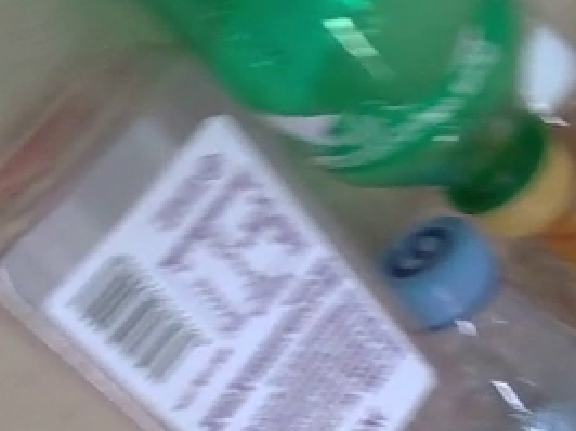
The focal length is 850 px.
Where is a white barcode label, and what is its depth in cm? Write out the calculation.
Position in the image: (217, 304)
Edges: (171, 428), (334, 248)
Size in pixels = sqrt((334 - 171)**2 + (428 - 248)**2) = 243 px
Real size ~ 5.3 cm
Distance = focal length * real size / size in pixels = 850 * 5.3 / 243 = 18.5 cm
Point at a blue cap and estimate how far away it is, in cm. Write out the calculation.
Position in the image: (442, 269)
Edges: (416, 230), (471, 313)
Size in pixels = sqrt((471 - 416)**2 + (313 - 230)**2) = 100 px
Real size ~ 2.7 cm
Distance = focal length * real size / size in pixels = 850 * 2.7 / 100 = 22.9 cm
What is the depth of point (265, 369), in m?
0.187
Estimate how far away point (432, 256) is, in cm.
22.4
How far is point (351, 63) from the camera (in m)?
0.165
